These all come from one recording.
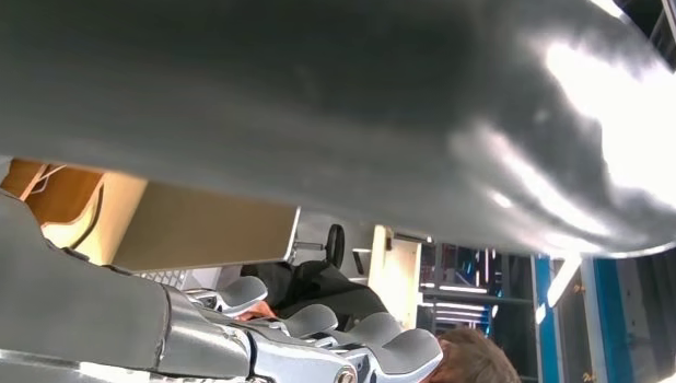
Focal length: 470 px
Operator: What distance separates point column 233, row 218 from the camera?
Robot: 461mm.
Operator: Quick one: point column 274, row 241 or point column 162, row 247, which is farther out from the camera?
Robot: Point column 162, row 247.
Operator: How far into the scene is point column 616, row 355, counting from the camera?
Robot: 3364mm.
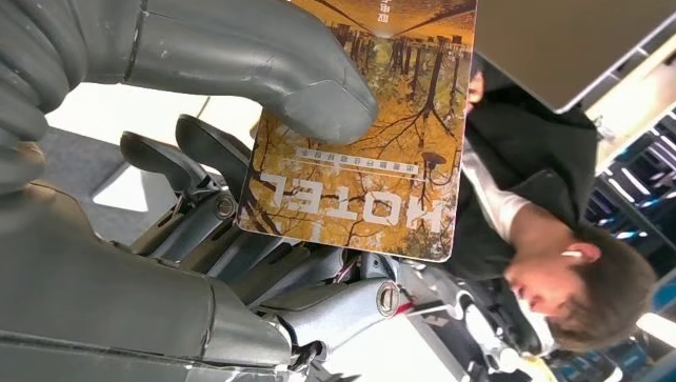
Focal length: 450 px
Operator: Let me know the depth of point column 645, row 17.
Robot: 280mm.
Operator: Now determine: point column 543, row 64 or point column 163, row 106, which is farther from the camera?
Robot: Point column 163, row 106.
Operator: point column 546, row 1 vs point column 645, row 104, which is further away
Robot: Point column 645, row 104.
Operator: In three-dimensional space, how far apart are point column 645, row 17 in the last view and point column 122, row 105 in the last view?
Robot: 384mm.
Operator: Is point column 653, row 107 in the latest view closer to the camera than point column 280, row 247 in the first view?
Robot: No.
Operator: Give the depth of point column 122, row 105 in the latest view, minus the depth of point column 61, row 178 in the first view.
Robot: 75mm.
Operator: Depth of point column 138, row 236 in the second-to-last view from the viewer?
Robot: 506mm.
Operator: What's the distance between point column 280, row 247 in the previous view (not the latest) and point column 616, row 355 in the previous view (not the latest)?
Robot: 3742mm.
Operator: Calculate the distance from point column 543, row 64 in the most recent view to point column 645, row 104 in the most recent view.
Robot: 2649mm.
